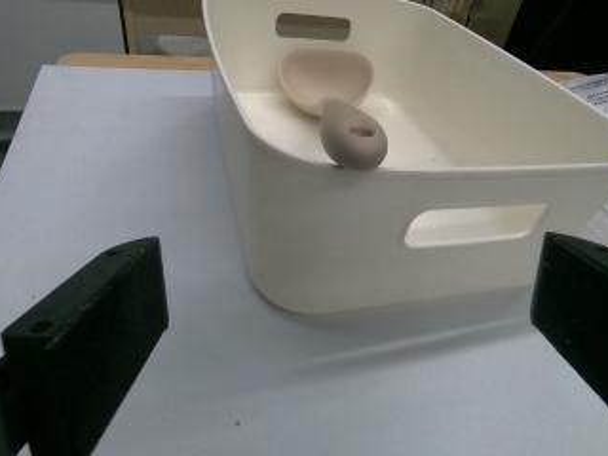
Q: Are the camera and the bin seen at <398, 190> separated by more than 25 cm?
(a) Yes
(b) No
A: (b)
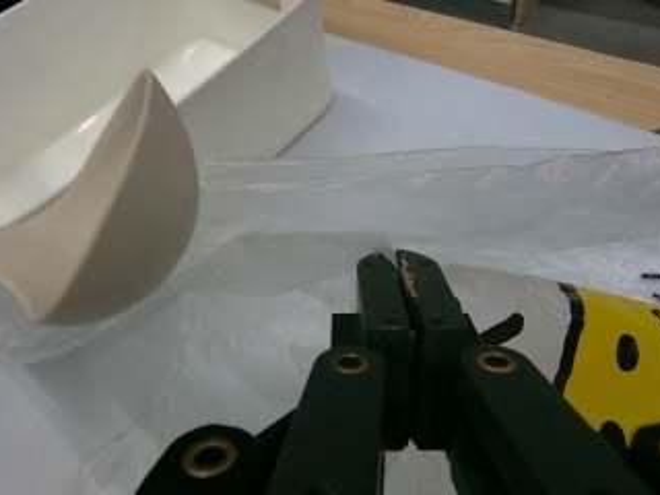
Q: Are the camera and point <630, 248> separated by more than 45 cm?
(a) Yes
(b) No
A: (b)
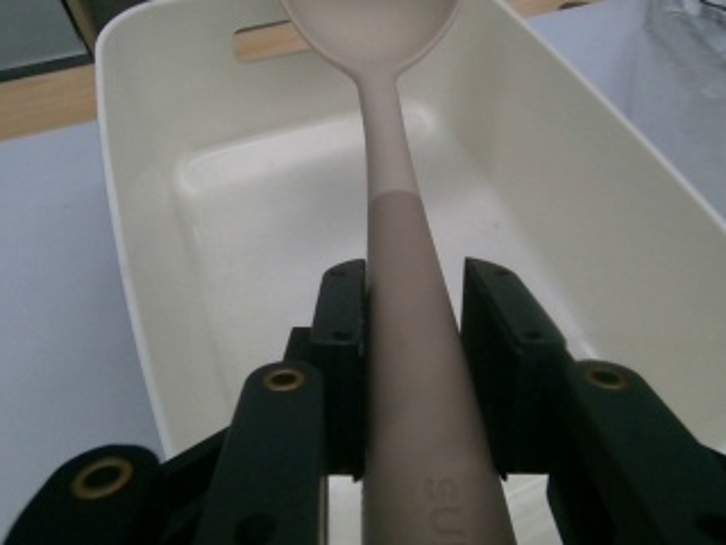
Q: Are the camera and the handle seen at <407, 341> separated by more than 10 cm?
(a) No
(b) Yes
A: (a)
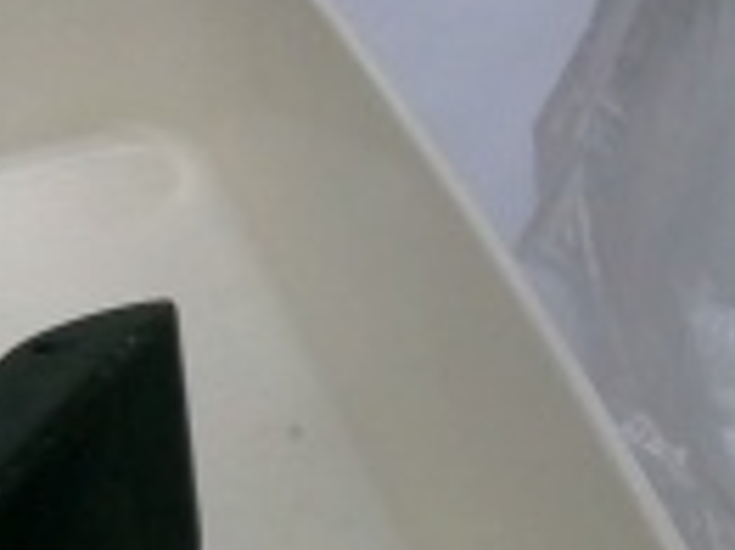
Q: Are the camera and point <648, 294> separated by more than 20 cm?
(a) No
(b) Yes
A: (b)
